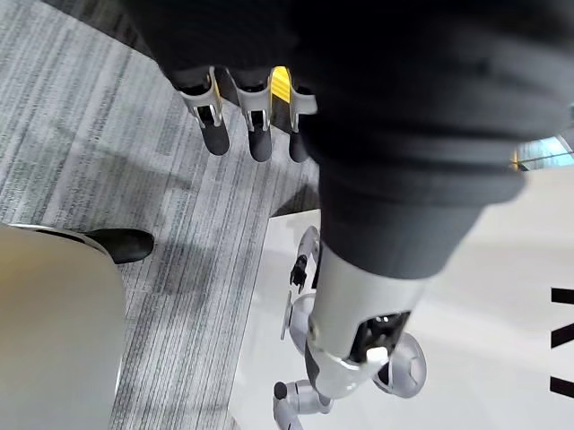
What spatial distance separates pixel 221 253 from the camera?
23.89 inches

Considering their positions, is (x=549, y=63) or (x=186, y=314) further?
(x=186, y=314)

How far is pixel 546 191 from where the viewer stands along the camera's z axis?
250 millimetres

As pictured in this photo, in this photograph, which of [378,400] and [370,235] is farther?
[378,400]

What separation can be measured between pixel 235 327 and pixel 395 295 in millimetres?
600

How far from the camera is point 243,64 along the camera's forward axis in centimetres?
6.8

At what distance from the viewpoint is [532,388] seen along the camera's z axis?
22.1 centimetres

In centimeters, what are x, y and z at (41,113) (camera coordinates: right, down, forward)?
(-44.9, -19.3, 47.0)

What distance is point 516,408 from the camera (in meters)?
0.23

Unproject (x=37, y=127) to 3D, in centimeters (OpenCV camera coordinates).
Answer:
(-45.1, -16.6, 46.5)

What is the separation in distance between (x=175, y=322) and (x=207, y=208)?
0.806 ft

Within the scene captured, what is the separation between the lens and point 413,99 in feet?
0.16

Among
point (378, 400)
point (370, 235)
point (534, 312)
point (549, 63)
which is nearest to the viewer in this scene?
point (549, 63)

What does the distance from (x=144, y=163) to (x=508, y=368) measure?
2.069 feet

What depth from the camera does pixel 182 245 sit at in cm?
56.5

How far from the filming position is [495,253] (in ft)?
0.89

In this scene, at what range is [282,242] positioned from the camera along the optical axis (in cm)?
61.4

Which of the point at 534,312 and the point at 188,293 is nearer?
the point at 534,312

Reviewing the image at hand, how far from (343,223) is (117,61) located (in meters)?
0.68

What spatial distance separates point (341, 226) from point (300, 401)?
462 mm

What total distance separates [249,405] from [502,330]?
51.3 centimetres

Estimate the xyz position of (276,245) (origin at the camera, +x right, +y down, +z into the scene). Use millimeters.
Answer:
(-44, 53, 630)

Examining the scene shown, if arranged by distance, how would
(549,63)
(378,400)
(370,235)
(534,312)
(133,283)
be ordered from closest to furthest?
(549,63) → (370,235) → (534,312) → (378,400) → (133,283)
